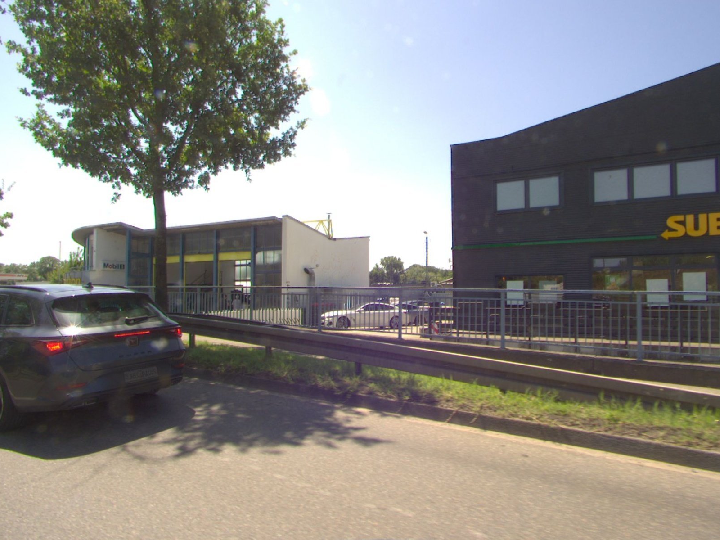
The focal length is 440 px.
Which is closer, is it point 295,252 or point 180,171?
point 180,171

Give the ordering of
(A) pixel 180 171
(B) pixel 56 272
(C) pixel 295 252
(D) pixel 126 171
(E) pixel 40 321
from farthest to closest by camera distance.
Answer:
(B) pixel 56 272, (C) pixel 295 252, (D) pixel 126 171, (A) pixel 180 171, (E) pixel 40 321

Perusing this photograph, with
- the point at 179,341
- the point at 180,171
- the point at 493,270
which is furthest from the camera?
the point at 493,270

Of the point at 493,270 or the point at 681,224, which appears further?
the point at 493,270

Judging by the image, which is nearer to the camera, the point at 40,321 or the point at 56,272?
the point at 40,321

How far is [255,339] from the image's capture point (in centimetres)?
712

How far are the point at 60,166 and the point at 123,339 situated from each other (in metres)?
6.82

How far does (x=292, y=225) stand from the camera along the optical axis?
26.9m

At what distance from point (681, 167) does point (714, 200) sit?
4.60ft

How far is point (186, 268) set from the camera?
3068 cm

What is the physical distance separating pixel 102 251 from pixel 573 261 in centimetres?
3002

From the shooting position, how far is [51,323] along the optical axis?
4.48 m

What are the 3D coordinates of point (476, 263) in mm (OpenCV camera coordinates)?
(4445, -253, 16600)

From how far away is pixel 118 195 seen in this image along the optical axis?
10302 mm

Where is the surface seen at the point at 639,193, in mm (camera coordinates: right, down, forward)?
(9190, -2416, 14160)

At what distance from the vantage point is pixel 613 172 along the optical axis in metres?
14.6

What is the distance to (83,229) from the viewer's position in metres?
32.4

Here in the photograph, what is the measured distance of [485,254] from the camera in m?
16.4

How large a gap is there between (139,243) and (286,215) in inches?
546

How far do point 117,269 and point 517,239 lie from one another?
92.2 feet

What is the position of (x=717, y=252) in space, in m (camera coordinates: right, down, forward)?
(10.92, -0.52, 12.97)

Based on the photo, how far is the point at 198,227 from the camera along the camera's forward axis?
29148 millimetres

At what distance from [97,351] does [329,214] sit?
91.7ft
